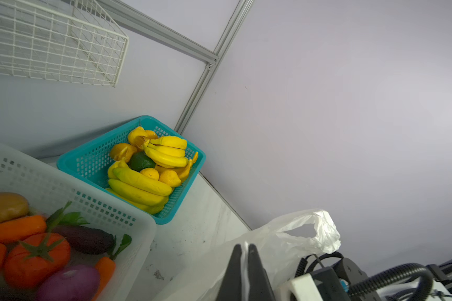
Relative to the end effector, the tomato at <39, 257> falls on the left.
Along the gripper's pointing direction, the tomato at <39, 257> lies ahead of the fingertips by 125 mm.
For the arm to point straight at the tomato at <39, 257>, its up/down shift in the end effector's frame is 177 mm down.
